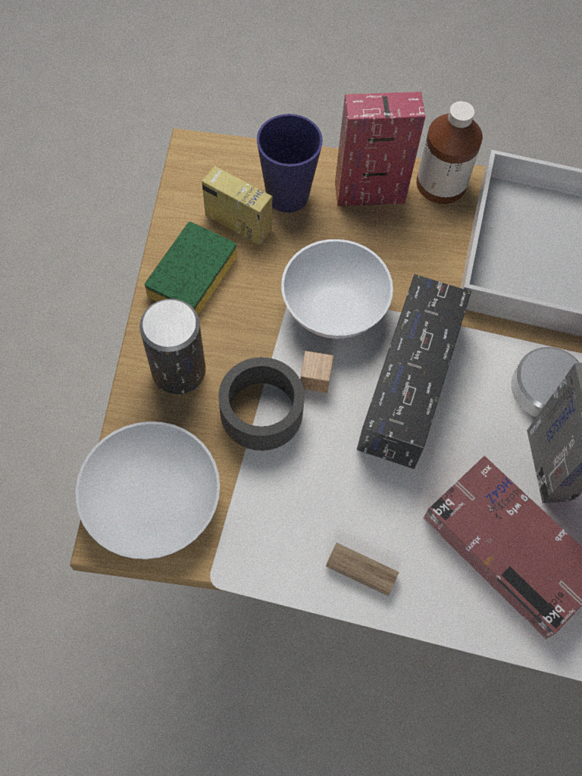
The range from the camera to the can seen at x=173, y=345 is 97.0 cm.
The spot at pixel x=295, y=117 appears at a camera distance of 112.1 cm.
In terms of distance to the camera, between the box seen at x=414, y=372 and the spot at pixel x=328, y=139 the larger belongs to the spot at pixel x=328, y=139.
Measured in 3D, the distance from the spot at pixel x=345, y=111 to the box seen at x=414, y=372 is 32.3 cm.
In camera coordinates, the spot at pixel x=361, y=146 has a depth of 109.2 cm.
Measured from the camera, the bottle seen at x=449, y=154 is 111.8 cm away.
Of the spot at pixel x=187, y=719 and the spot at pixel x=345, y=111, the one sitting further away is the spot at pixel x=187, y=719.
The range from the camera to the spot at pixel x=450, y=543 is 100.5 cm.
